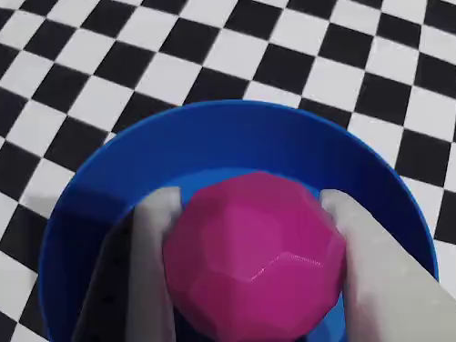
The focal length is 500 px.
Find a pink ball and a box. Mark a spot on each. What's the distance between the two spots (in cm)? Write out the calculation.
Pink ball: pixel (255, 264), depth: about 8.1 cm
Box: pixel (234, 124), depth: about 14.8 cm
Offset in the image plane: about 2.5 cm
Depth offset = 14.8 - 8.1 = 6.7 cm
Distance = sqrt(offset in the image plane^2 + depth offset^2) = sqrt(2.5^2 + 6.7^2) = 7.2 cm
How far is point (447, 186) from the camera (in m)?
0.171
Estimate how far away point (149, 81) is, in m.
0.189
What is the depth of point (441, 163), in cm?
17.6
